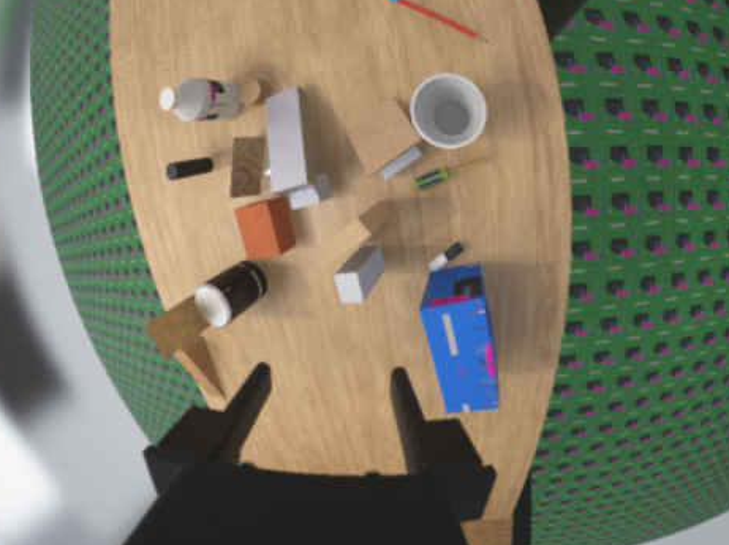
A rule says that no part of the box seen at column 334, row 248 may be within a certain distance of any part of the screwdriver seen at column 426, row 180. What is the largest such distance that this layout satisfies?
4.9 cm
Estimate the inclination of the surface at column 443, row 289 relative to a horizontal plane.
90°
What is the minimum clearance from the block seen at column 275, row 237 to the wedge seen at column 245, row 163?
1.0 cm
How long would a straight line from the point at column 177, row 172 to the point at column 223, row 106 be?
12.1 cm
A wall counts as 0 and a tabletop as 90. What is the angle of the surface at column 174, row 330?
0°
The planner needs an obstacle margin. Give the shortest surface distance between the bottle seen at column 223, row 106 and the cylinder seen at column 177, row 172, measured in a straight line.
7.1 cm
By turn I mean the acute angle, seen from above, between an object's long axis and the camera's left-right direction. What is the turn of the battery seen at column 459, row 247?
43°
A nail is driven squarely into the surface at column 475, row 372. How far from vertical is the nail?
0°
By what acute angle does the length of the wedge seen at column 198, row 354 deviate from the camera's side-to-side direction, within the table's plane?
86°
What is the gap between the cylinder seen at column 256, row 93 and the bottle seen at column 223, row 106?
0.9 cm
